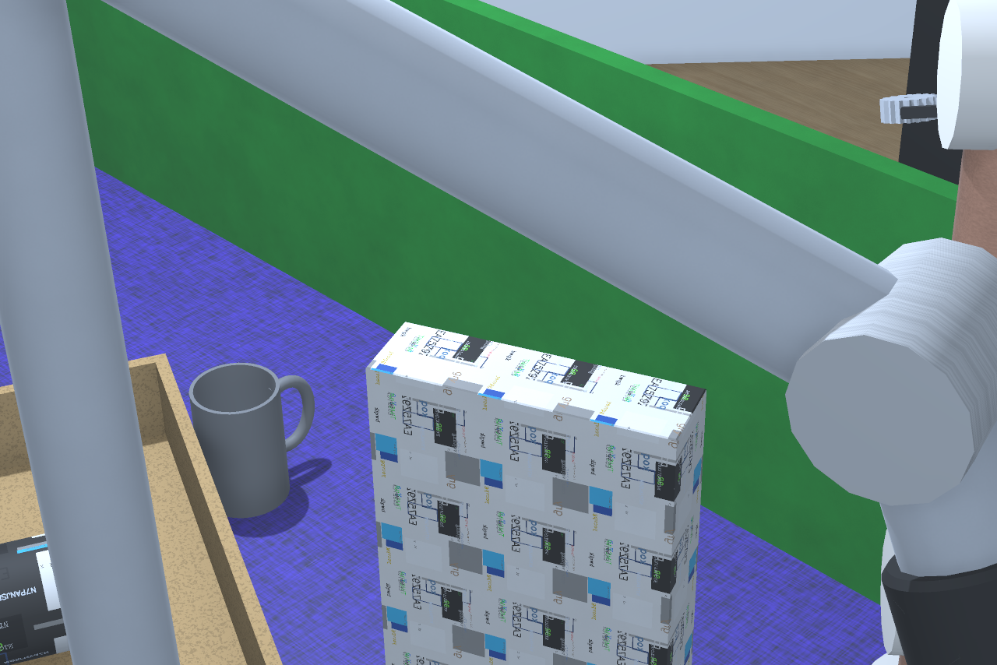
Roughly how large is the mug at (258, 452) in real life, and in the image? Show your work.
True size ≈ 11.7 cm
Edges: (247, 363), (267, 512)
Apparent size = sqrt((267 - 247)^2 + (512 - 363)^2) = 150 px
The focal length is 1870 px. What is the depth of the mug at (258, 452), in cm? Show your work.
Depth = focal length * true size / apparent size = 1870 * 11.7 / 150 = 145.9 cm
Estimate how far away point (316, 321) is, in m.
1.690
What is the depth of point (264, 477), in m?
1.443
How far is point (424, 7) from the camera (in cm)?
159.7
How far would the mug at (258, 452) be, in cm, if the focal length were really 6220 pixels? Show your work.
Depth = focal length * true size / apparent size = 6220 * 11.7 / 150 = 485.2 cm
